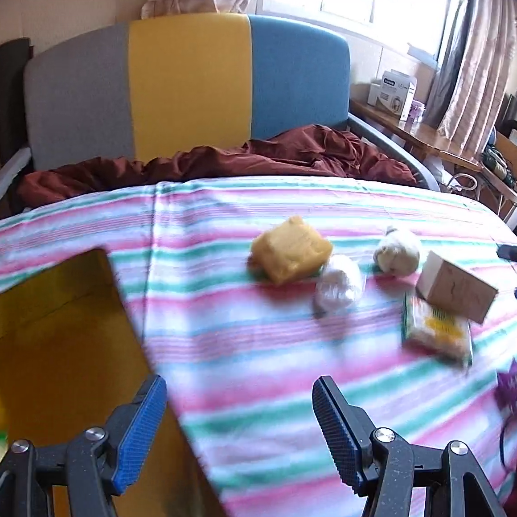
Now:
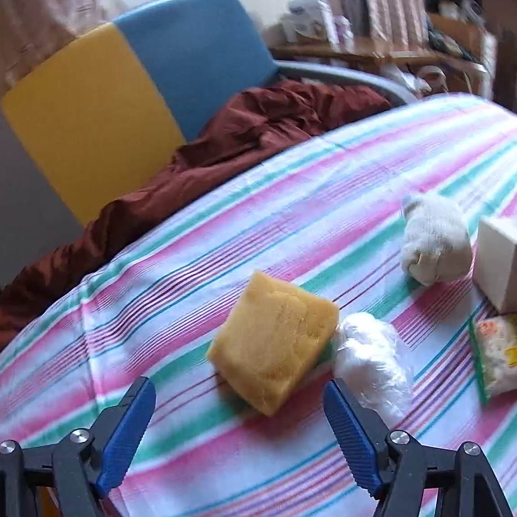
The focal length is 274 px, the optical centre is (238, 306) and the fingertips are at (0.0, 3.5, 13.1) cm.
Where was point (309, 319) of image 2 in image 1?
[317, 244]
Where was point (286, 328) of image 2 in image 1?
[305, 242]
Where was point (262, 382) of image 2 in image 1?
[283, 259]
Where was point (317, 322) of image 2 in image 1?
[321, 247]
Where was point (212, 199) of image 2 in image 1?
[273, 179]
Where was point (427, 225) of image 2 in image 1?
[396, 238]
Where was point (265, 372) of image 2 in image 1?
[287, 255]
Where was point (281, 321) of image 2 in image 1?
[303, 238]
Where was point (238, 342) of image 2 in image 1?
[276, 237]
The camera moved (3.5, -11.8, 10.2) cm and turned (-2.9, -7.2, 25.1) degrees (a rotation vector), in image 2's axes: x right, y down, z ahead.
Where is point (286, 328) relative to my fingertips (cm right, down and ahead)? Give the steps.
Same point in image 1: (305, 242)
Lens distortion: small
Corrected for the turn = (305, 242) rotated by (2.9, 7.2, -25.1) degrees = (304, 194)
Disparity in y = 194 - 328 = -134 px
Pixels from centre = 194 - 306 = -112 px
Depth = (focal length * move down - pixels from centre * move ahead) / disparity = (274 * (-11.8) - (-112) * 10.2) / (-134) = (-3233.2 - (-1142.4)) / (-134) = -2090.8 / (-134) = 15.6 cm
Right of the camera = (x - centre x) * depth / focal length = (286 - 238) * 15.6 / 274 = 2.7 cm
Down from the camera = (y - centre y) * depth / focal length = (328 - 306) * 15.6 / 274 = 1.3 cm
Offset = (right, down, depth) - fingertips = (2.7, 1.3, 15.6) - (0.0, 3.5, 13.1) = (2.7, -2.2, 2.5) cm
Between the fingers? no
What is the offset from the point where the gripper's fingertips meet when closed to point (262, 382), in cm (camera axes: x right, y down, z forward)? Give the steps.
Same point in image 1: (283, 259)
Lens distortion: small
Corrected for the turn = (283, 259) rotated by (2.9, 7.2, -25.1) degrees = (290, 221)
Disparity in y = 221 - 382 = -161 px
Pixels from centre = 221 - 306 = -85 px
Depth = (focal length * move down - pixels from centre * move ahead) / disparity = (274 * (-11.8) - (-85) * 10.2) / (-161) = (-3233.2 - (-867)) / (-161) = -2366.2 / (-161) = 14.7 cm
Right of the camera = (x - centre x) * depth / focal length = (262 - 238) * 14.7 / 274 = 1.3 cm
Down from the camera = (y - centre y) * depth / focal length = (382 - 306) * 14.7 / 274 = 4.1 cm
Offset = (right, down, depth) - fingertips = (1.3, 4.1, 14.7) - (0.0, 3.5, 13.1) = (1.3, 0.6, 1.6) cm
Between the fingers? maybe
